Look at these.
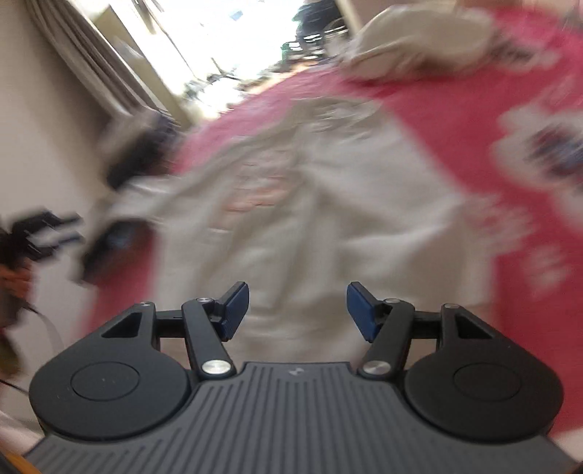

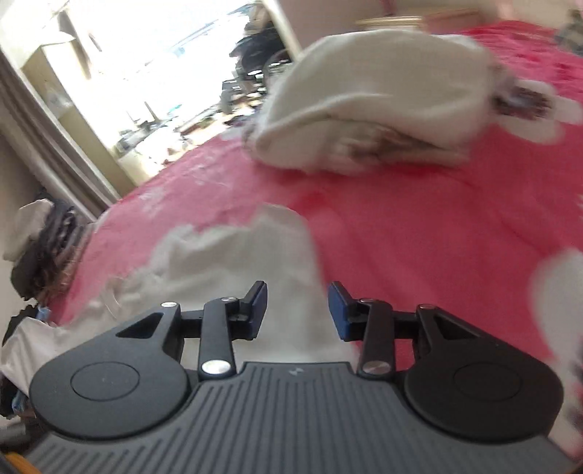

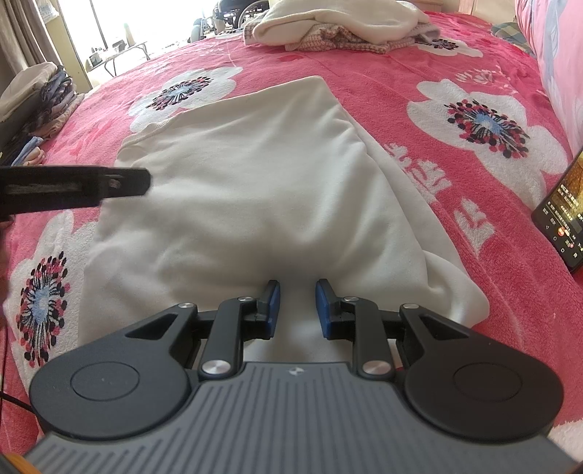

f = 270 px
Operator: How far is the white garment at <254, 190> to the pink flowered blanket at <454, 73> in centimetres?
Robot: 44.2
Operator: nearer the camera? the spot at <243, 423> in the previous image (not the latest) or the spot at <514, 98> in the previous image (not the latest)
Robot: spot at <243, 423> in the previous image (not the latest)
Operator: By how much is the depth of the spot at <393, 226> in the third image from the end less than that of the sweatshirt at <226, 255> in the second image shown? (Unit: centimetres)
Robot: 3.9
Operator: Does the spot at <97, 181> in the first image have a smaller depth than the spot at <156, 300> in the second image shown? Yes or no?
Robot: no
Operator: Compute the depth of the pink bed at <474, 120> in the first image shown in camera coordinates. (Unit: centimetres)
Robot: 31.8
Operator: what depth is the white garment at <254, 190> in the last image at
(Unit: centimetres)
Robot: 18.6
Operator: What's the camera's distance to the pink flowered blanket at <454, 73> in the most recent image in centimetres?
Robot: 37.4
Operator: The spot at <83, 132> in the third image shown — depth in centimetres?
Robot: 43.9
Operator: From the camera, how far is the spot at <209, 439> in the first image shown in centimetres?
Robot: 3.6
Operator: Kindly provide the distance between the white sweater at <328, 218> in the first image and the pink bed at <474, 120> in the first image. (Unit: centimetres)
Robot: 27.0
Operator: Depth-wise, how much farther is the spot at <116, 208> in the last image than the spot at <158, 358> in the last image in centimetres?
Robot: 13.0
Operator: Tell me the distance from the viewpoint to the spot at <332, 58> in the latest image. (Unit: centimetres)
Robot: 43.8
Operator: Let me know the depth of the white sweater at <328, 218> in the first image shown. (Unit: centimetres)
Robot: 30.9
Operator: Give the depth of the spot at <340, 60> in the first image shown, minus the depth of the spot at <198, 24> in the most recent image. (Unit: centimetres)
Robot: -119.2
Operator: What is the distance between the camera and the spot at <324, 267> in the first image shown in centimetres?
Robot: 27.1
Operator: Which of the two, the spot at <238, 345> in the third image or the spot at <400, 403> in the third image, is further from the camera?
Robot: spot at <238, 345> in the third image
